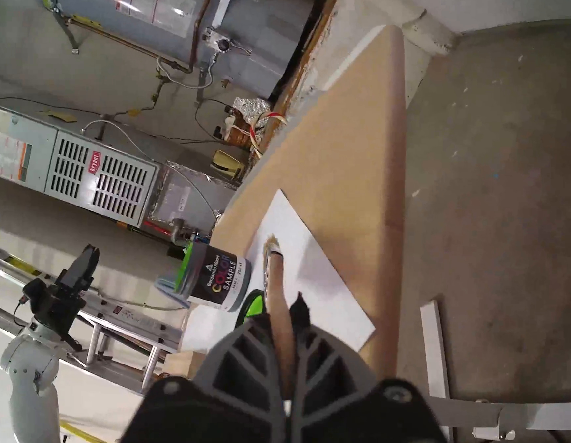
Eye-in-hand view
Which one is less deep in the scene, pixel (264, 182) or pixel (337, 147)?
pixel (337, 147)
Any idea how far pixel (38, 162) is from pixel (519, 321)? (in inches) Just the number.
79.7
What's the distance to pixel (250, 272) from the camera position? (in inches) Just the number.
15.4
Report the depth difference of pixel (519, 321) with respect to pixel (344, 281). (in inches) Just the number.
21.7
Along the viewing direction, how far away is pixel (485, 251)? (in inches) Just the number.
36.7
What distance separates pixel (38, 162) from the camera? (in inches) Just the number.
56.6
